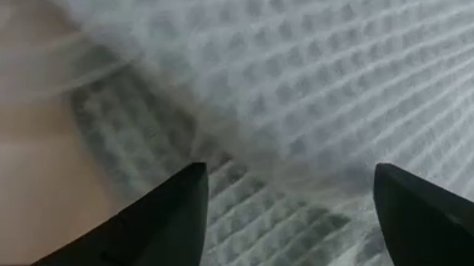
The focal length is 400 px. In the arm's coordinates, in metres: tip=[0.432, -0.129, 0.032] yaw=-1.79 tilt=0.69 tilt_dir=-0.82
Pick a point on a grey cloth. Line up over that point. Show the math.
Grey cloth: at (280, 38)
Spot straight below the gripper: (283, 181)
Error right in the picture ≈ -0.008 m
Error up in the picture ≈ 0.038 m
Picture right, in the arm's axes = (cos(yaw), sin(yaw)) = (cos(-1.79), sin(-1.79)) = (-0.217, -0.976)
Picture up, in the arm's axes = (-sin(yaw), cos(yaw)) = (0.976, -0.217)
Move = error right × picture right + error up × picture up = -0.008 × (-0.217, -0.976) + 0.038 × (0.976, -0.217) = (0.039, 0.000) m
Target = tip + move = (0.432, -0.129) + (0.039, 0.000) = (0.471, -0.129) m
Distance to move = √(0.039² + 0.000²) = 0.039 m
Lined up before moving (within 0.02 m)? 0.039 ≥ 0.02, so no
